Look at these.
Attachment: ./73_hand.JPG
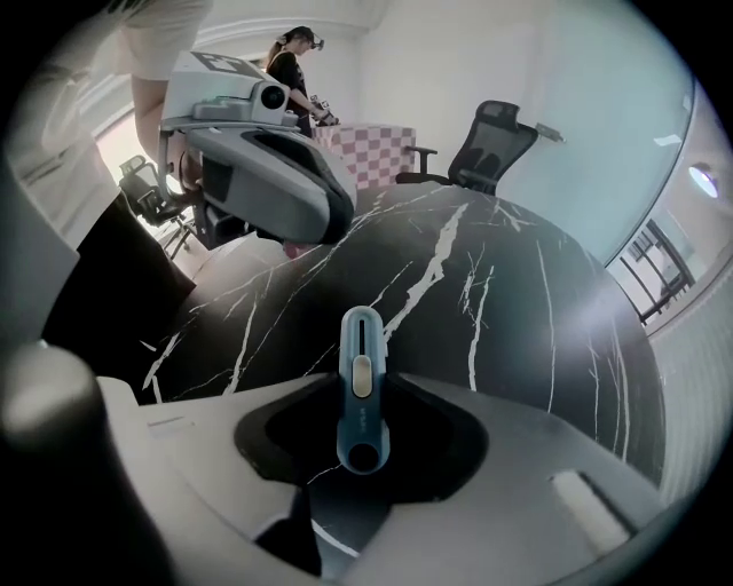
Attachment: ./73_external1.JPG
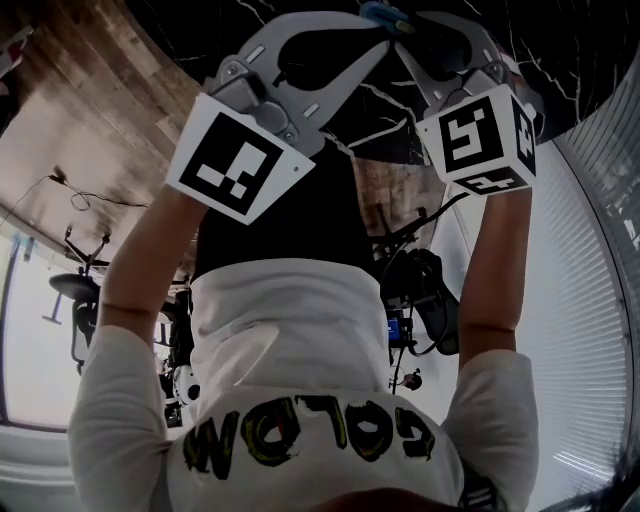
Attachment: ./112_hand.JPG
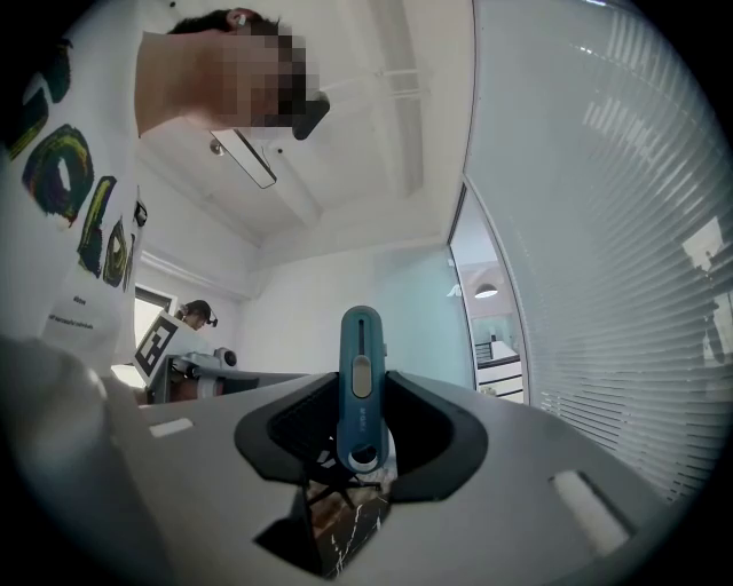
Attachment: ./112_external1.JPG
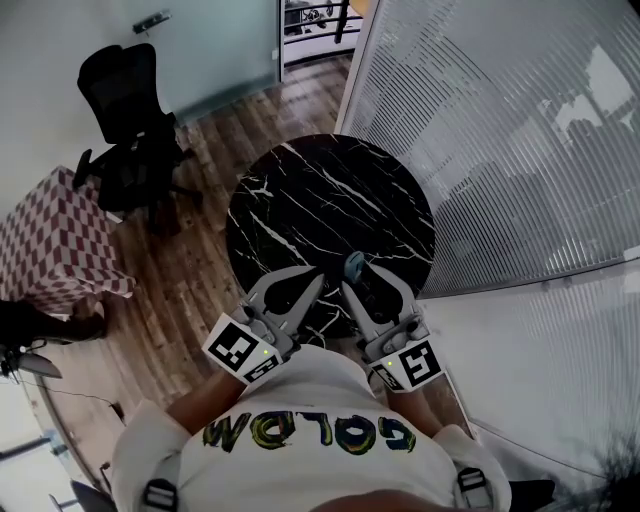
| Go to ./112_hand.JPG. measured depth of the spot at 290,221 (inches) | 107.1 |
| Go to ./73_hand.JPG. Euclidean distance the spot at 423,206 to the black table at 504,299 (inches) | 7.4 |
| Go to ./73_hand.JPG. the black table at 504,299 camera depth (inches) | 5.9 |
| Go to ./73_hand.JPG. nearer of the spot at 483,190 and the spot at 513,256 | spot at 513,256 |
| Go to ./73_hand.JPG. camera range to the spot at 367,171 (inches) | 41.2 |
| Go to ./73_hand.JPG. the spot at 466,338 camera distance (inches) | 5.0 |
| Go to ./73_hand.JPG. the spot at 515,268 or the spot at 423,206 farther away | spot at 423,206 |
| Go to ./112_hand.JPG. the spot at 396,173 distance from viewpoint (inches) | 79.9 |
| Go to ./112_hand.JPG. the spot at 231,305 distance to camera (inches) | 94.4 |
